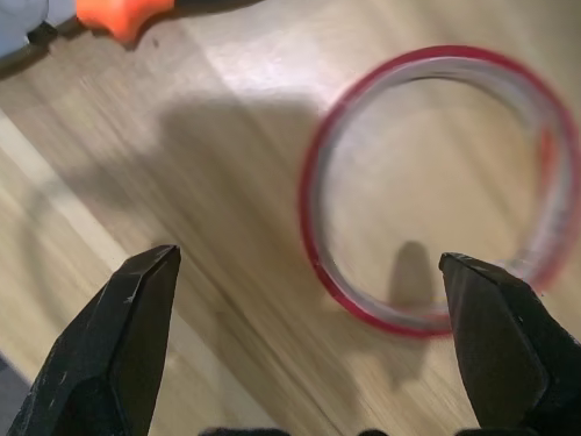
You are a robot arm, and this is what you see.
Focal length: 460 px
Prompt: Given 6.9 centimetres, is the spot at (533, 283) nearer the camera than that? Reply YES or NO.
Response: NO

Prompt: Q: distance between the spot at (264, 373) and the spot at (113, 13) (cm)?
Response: 12.0 centimetres

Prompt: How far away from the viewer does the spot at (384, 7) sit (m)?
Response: 0.142 metres

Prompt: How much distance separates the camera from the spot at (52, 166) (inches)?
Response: 5.5 inches

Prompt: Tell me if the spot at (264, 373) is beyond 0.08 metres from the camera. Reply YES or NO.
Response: YES

